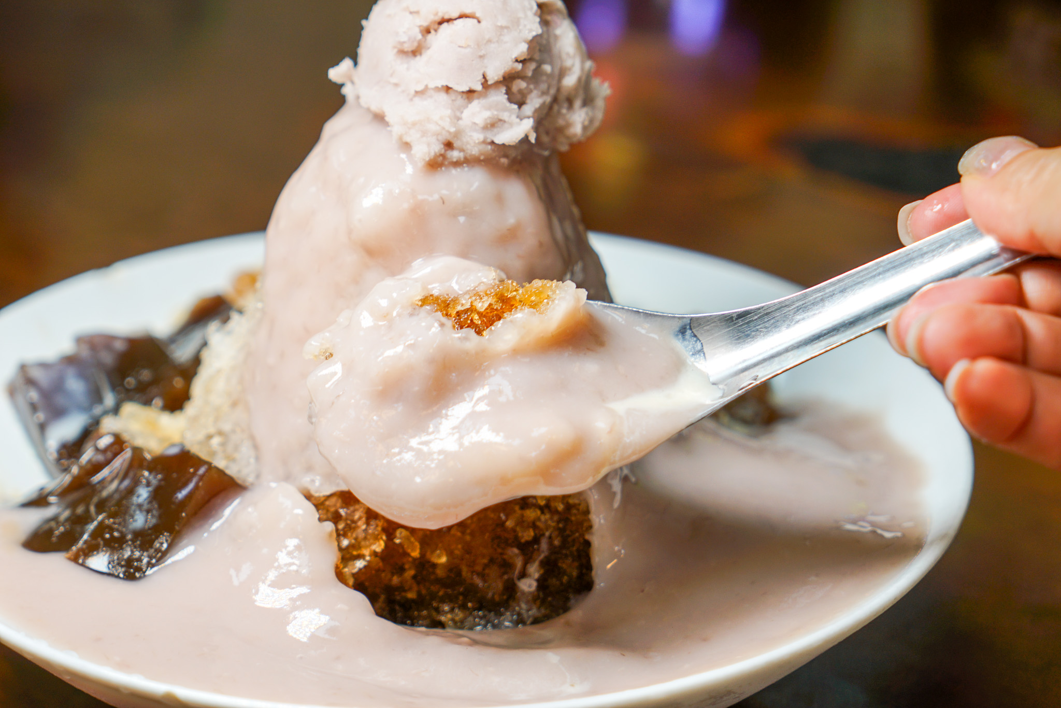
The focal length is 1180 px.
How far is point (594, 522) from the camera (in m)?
0.201
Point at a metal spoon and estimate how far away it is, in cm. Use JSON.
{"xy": [816, 312], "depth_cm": 17.9}
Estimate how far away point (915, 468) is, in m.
0.226
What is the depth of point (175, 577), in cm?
18.5
